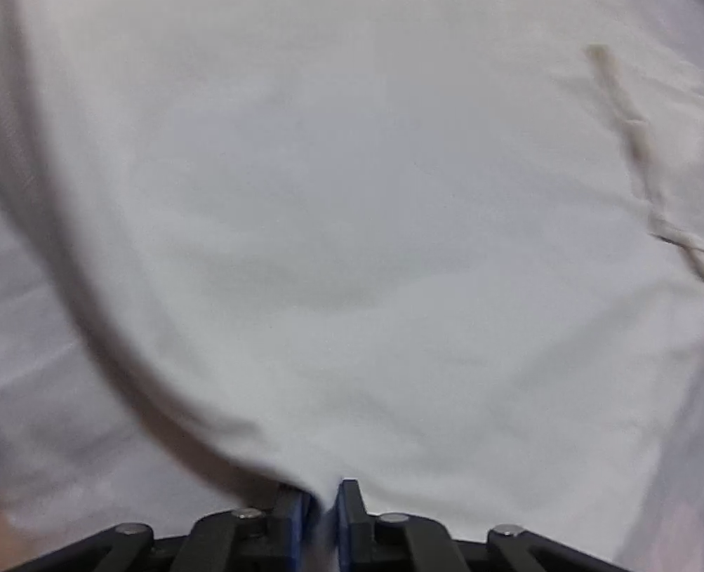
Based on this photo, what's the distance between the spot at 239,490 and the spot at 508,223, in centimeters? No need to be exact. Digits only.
14
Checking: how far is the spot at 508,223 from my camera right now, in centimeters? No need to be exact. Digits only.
20
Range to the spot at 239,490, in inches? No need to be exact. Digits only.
5
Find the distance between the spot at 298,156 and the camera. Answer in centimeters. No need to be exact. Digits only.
16
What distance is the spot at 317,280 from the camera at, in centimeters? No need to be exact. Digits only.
15
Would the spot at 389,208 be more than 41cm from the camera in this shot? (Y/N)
N.
